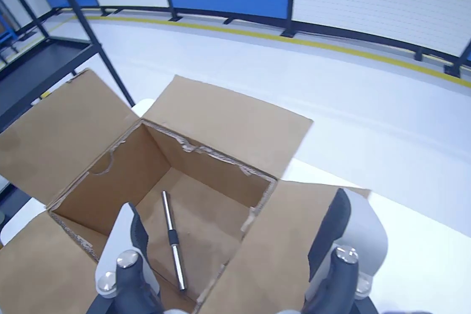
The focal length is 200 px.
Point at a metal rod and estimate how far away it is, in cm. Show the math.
Location: (173, 237)
Endpoints: (163, 190), (184, 290)
Apparent span = sqrt((184 - 163)^2 + (290 - 190)^2) = 102 px
Physical span: about 21.7 cm
Distance = focal length * physical span / apparent span = 200 * 21.7 / 102 = 42.5 cm
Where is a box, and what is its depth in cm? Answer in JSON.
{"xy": [220, 149], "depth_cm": 34.1}
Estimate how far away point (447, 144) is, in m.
1.267
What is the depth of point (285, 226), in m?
0.263
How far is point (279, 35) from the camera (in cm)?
206.7
